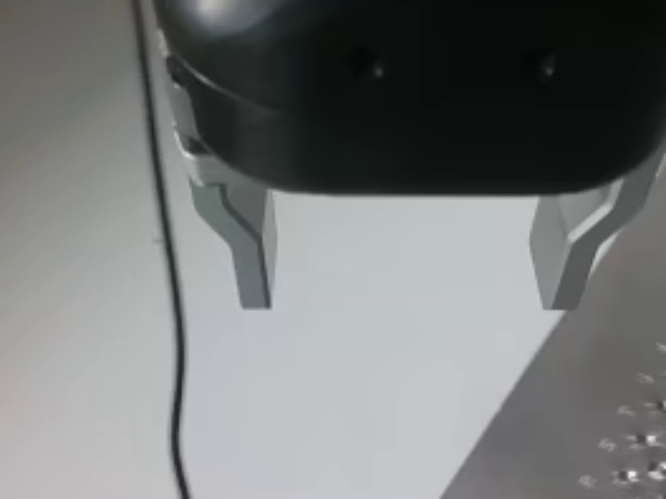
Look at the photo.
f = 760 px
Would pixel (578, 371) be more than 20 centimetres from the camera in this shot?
yes
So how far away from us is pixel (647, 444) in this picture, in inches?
13.3 inches
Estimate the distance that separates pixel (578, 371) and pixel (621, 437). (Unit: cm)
3.7 centimetres
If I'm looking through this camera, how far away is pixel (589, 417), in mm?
350 millimetres
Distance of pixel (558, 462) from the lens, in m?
0.338 metres
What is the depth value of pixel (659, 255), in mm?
404 millimetres
